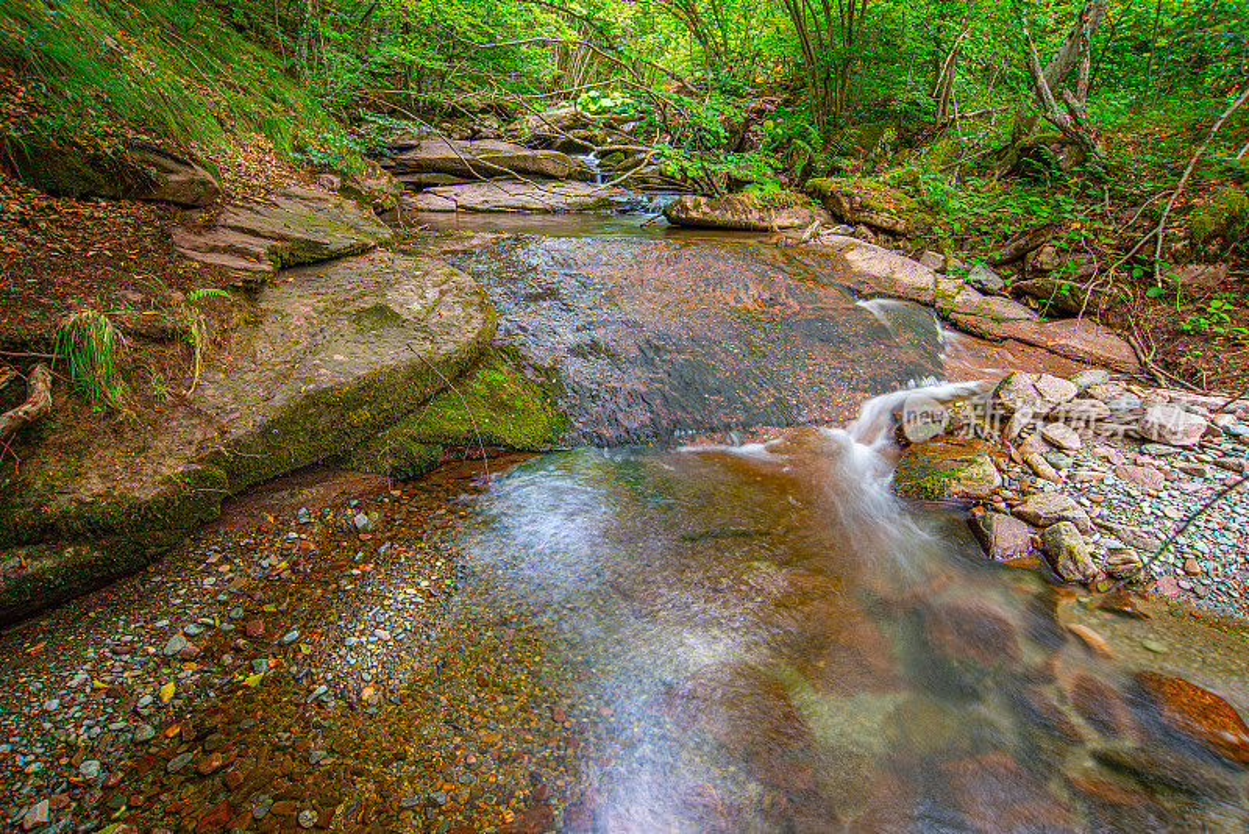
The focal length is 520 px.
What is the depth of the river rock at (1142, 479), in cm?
388.1
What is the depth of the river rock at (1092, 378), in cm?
509.4
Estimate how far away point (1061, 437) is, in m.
4.39
